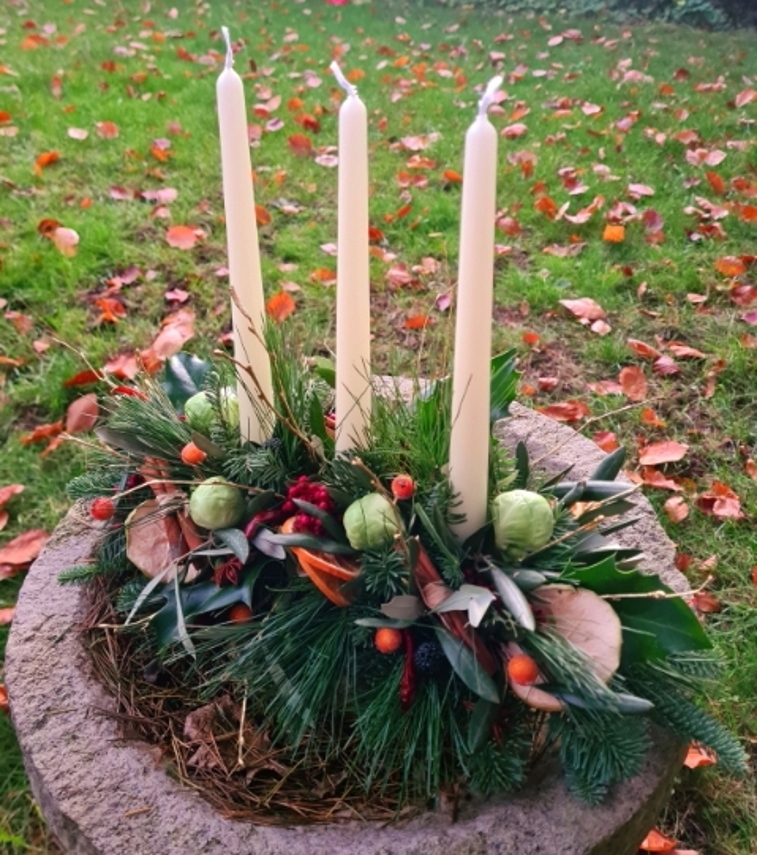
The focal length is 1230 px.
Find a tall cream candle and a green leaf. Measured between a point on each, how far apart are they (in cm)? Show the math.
Tall cream candle: at (474, 324), depth ≈ 63.6 cm
Green leaf: at (644, 612), depth ≈ 69.6 cm
Gap in the image plane ≈ 18.8 cm
Depth gap = 69.6 - 63.6 = 6.0 cm
Distance = sqrt(gap in the image plane^2 + depth gap^2) = sqrt(18.8^2 + 6.0^2) = 19.7 cm
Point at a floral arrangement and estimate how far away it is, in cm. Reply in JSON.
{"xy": [370, 602], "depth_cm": 72.5}
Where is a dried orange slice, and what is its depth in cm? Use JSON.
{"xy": [326, 569], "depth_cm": 70.9}
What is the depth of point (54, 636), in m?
0.798
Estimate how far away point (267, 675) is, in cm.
73.0
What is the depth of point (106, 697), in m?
0.764
